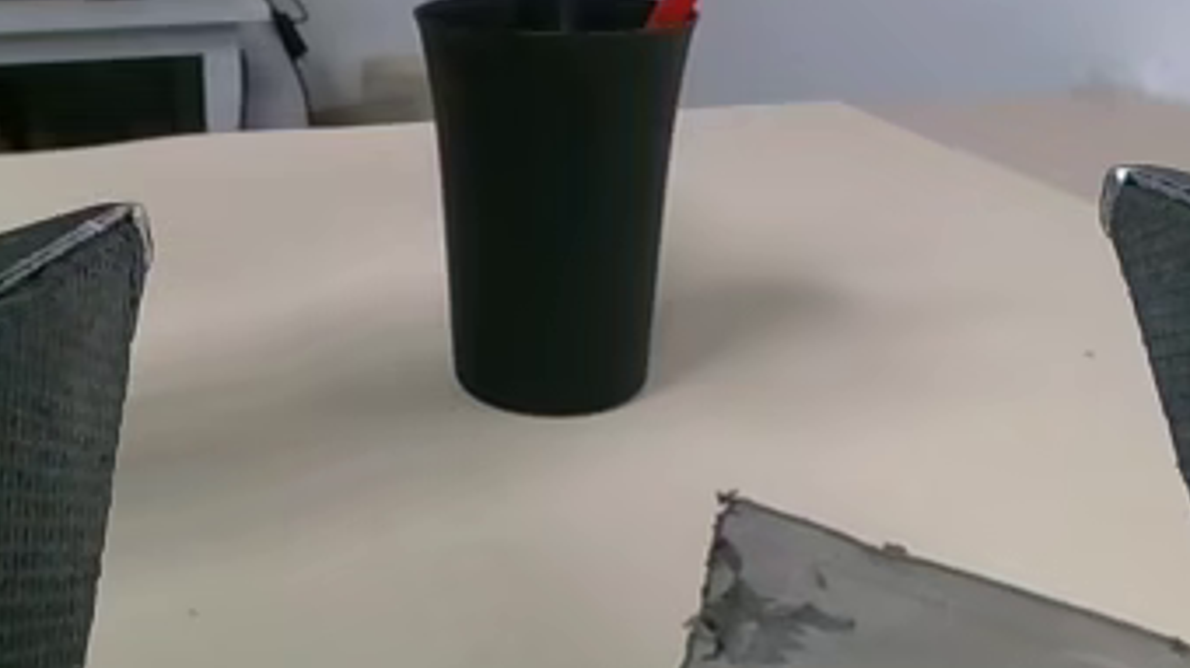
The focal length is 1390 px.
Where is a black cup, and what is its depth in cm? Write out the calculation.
Pixel: (572, 351)
Edge pixels: (446, 204), (663, 204)
Apparent size = 663 - 446 = 217 px
Real size ≈ 6.3 cm
Depth = focal length × real size / apparent size = 1390 × 6.3 / 217 = 40.4 cm
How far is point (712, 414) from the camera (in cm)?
40.8
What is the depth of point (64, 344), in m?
0.083
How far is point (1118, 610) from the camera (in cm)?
31.3
